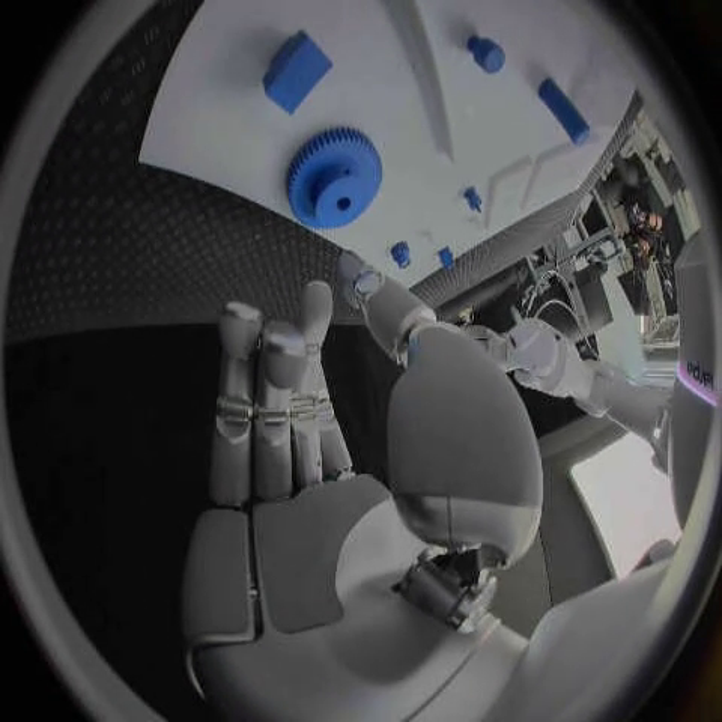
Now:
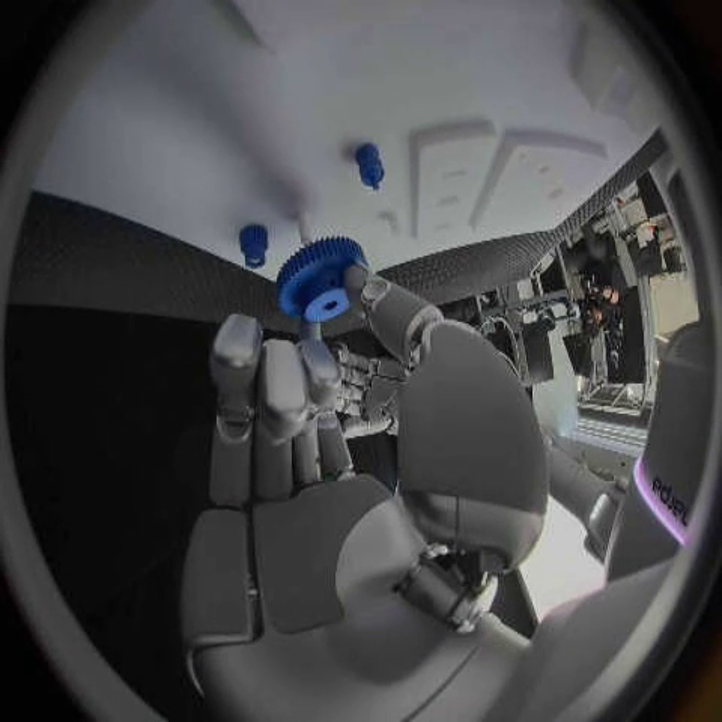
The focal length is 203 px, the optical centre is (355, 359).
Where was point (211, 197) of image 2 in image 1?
[387, 225]
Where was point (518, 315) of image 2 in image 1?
[569, 264]
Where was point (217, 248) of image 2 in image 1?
[372, 258]
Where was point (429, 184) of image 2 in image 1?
[498, 197]
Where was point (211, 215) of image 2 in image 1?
[381, 236]
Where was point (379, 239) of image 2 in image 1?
[465, 234]
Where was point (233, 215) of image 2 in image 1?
[393, 235]
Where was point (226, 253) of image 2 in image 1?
[376, 261]
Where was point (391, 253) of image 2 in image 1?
[470, 241]
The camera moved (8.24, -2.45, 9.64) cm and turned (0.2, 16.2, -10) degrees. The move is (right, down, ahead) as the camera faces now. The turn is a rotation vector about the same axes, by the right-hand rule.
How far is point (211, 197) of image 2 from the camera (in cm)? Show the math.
Match in image 1: (387, 225)
Lens distortion: too large to triangulate
Depth by eye ≈ 8.7 cm
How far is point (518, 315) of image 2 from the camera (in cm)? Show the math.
Match in image 1: (569, 264)
Lens distortion: too large to triangulate
Depth by eye ≈ 91.9 cm
